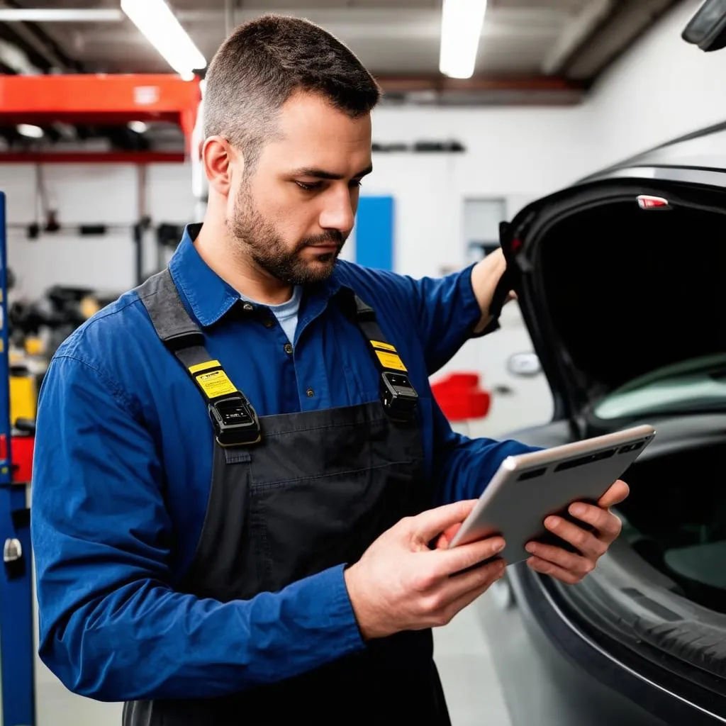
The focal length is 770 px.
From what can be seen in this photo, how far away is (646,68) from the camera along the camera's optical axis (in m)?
7.54

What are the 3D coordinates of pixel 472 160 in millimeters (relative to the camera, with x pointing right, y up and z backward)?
(1350, 2495, -9484)

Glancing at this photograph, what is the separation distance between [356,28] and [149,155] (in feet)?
13.4

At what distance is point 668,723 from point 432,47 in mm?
8729

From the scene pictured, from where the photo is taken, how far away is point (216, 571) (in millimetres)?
1210

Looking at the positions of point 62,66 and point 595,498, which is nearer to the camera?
point 595,498

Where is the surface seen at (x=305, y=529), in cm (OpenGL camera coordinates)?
(-9, -27, -123)

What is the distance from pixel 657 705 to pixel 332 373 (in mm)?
814

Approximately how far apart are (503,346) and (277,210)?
8.17 metres

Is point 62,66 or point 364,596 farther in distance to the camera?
point 62,66

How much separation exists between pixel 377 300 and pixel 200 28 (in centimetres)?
758

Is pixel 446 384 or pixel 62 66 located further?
pixel 62 66

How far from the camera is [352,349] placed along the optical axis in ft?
4.68

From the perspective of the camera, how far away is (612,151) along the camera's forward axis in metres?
8.76

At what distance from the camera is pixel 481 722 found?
270 centimetres

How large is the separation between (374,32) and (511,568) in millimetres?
7488

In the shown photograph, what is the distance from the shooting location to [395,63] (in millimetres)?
9453

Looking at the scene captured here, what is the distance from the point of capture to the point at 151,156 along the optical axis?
11.0 metres

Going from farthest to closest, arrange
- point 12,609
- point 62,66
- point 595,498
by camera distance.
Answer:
point 62,66, point 12,609, point 595,498

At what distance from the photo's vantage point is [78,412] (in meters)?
1.12

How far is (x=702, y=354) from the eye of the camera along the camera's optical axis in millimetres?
2645

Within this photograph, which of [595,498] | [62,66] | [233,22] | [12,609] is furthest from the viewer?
[62,66]

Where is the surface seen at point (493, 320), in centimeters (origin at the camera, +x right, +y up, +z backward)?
(33, 11, -194)
